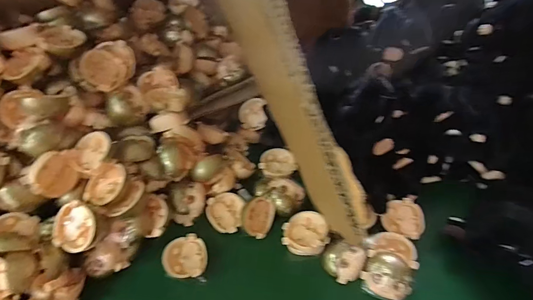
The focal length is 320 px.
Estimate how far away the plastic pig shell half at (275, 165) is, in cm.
47.6
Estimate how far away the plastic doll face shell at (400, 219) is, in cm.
41.0
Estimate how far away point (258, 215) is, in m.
0.398
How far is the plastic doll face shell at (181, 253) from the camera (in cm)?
37.5
